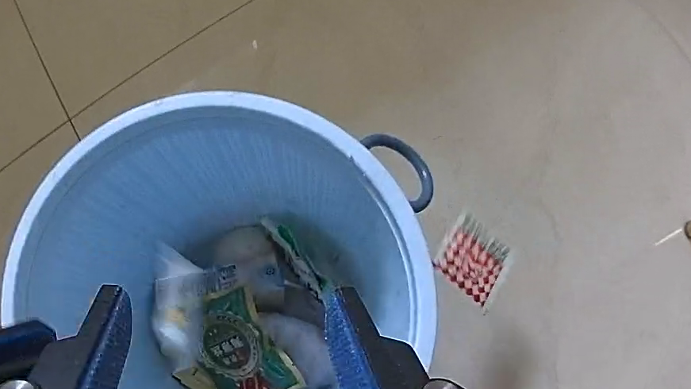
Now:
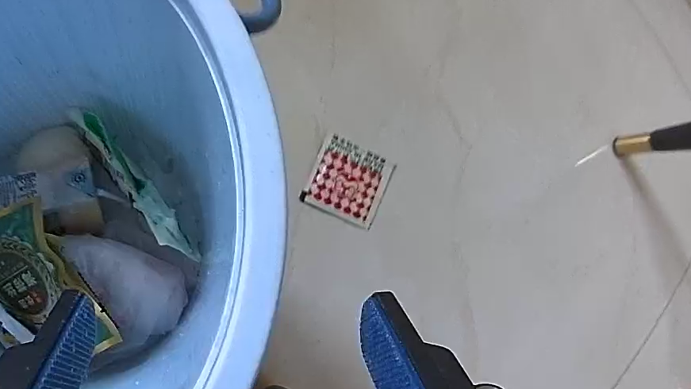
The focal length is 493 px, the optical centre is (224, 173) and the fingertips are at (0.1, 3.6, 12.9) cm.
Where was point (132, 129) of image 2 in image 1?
[311, 235]
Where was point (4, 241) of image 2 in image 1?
[219, 315]
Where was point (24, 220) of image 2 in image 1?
[238, 300]
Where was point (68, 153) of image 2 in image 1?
[259, 251]
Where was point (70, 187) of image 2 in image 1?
[263, 278]
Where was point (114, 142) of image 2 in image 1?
[300, 247]
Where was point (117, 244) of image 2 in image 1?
[297, 320]
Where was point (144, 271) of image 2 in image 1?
[318, 340]
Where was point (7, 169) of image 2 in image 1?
[208, 260]
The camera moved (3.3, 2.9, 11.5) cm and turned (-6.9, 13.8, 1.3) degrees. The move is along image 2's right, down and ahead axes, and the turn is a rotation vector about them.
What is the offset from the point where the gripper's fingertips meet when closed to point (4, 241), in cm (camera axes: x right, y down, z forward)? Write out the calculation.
Same point in image 1: (219, 315)
Lens distortion: too large to triangulate
Estimated depth ≈ 26.8 cm
Right of the camera ≈ -13.0 cm
Down from the camera ≈ 4.0 cm
Offset = (right, down, depth) − fingertips = (-13.0, 4.0, 26.8) − (0.1, 3.6, 12.9) = (-13.1, 0.4, 13.9) cm
Would the fingertips close on that exact spot? no
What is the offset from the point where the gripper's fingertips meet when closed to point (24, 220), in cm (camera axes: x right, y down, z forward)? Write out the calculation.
Same point in image 1: (238, 300)
Lens distortion: too large to triangulate
Estimated depth ≈ 26.3 cm
Right of the camera ≈ -11.3 cm
Down from the camera ≈ 2.7 cm
Offset = (right, down, depth) − fingertips = (-11.3, 2.7, 26.3) − (0.1, 3.6, 12.9) = (-11.4, -0.9, 13.4) cm
Would the fingertips close on that exact spot? no
